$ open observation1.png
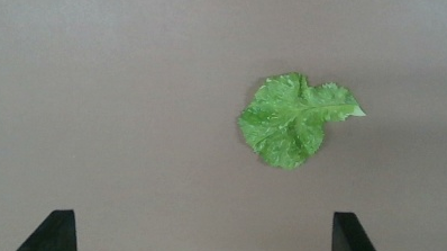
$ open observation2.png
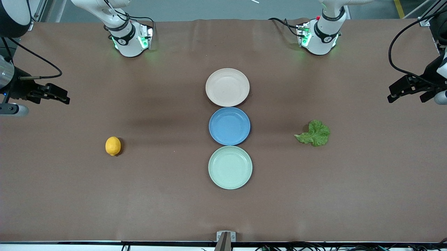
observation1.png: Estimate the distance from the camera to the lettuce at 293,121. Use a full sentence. The photo places the lettuce at 293,121 at a depth of 60.1cm.
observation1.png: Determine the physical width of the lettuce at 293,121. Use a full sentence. From the image, the width of the lettuce at 293,121 is estimated at 14.5cm.
